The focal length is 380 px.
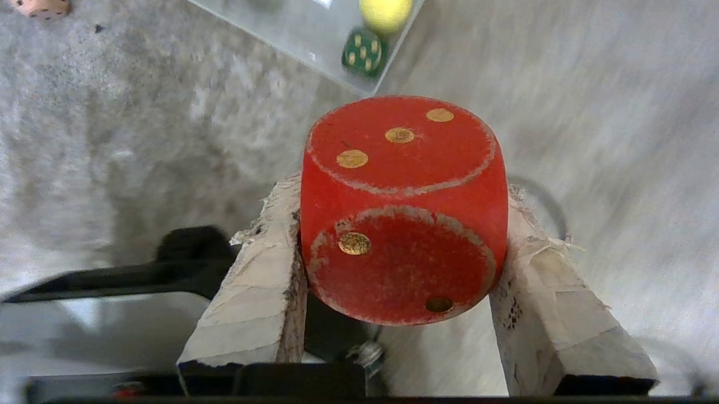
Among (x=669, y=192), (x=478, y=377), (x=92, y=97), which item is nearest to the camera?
(x=669, y=192)

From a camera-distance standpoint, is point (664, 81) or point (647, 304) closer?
point (664, 81)

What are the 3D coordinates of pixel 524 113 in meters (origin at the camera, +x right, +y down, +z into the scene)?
(0.231, -0.124, 0.527)

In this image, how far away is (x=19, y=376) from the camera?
41.9 centimetres

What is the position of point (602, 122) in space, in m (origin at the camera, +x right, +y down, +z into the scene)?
(0.337, -0.111, 0.518)

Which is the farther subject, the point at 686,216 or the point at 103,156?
the point at 103,156

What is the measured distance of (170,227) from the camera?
641mm

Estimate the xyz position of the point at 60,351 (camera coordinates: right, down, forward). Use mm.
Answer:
(-325, 163, 405)

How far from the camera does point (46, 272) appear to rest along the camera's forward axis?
695 mm

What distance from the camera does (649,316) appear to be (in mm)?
593

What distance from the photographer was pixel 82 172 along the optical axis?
24.93 inches

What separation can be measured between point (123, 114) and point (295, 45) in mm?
303

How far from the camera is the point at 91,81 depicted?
1.938 ft

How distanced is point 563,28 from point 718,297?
0.483 metres

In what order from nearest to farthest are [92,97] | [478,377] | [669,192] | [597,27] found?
[597,27] < [669,192] < [92,97] < [478,377]

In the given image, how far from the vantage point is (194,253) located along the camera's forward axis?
0.529 meters

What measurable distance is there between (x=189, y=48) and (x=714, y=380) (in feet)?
3.256

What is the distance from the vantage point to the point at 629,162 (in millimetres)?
529

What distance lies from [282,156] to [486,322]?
1.421 feet

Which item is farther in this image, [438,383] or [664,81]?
[438,383]

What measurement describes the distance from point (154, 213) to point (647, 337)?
0.842 meters

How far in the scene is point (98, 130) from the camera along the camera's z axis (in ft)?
2.002

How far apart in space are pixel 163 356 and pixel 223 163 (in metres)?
0.305
